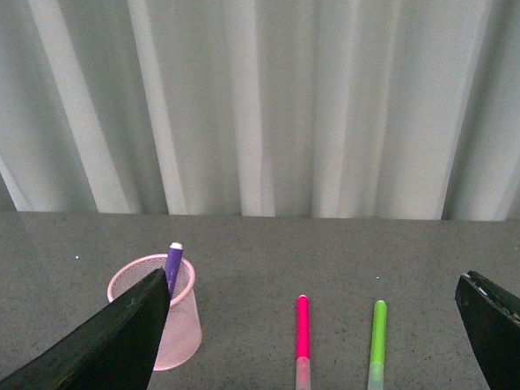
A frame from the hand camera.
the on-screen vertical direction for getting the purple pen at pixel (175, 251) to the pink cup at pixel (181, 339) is down
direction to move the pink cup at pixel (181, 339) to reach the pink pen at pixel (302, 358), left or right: right
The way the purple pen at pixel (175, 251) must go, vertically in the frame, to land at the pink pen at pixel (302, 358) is down.
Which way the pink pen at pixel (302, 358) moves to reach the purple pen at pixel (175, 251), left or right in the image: left.
